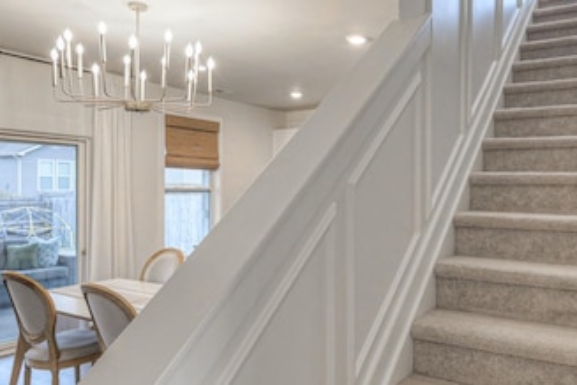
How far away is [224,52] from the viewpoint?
4703 mm

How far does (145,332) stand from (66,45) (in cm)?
245

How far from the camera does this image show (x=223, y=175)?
22.7 feet

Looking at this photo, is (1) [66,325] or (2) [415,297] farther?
(1) [66,325]

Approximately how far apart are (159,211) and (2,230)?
153 cm

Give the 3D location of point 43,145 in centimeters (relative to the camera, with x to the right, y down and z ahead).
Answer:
(-218, -42, 504)

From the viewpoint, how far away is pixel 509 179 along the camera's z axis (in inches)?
83.6

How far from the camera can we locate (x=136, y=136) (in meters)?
5.68

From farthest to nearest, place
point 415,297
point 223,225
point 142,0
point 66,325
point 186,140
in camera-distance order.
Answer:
point 186,140
point 66,325
point 142,0
point 415,297
point 223,225

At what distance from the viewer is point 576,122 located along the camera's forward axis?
232 centimetres

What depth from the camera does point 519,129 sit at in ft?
8.08

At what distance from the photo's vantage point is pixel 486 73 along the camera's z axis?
253cm

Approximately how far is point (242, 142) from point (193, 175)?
35.0 inches

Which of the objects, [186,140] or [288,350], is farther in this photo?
[186,140]

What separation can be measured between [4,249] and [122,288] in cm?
147

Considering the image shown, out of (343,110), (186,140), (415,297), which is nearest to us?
(343,110)

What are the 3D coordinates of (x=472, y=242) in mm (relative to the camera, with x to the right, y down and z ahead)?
(727, 198, 2025)

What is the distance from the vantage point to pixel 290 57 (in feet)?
15.9

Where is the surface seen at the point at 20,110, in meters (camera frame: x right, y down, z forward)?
(-2.25, -0.70, 4.80)

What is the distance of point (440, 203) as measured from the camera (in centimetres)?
199

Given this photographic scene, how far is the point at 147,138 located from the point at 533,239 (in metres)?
4.63

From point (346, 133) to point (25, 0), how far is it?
9.47 feet

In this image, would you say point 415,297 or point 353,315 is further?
point 415,297
